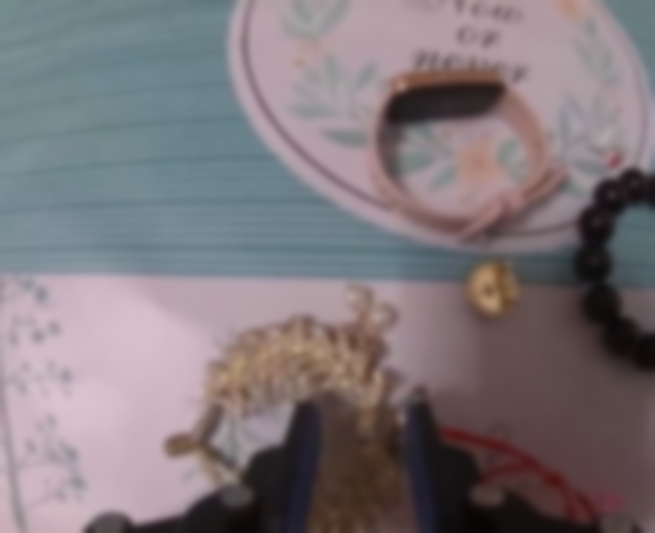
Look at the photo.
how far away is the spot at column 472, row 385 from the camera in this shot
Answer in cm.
~13.4 cm
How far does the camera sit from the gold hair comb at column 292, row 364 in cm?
~13.3 cm
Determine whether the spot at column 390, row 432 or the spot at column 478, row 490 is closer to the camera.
The spot at column 478, row 490
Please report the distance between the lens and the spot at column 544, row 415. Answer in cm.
~13.1 cm
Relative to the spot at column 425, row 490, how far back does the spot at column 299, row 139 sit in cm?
~7.7 cm
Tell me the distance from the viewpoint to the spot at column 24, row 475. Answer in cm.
~12.5 cm
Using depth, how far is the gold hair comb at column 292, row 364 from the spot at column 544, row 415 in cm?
~9.0 cm
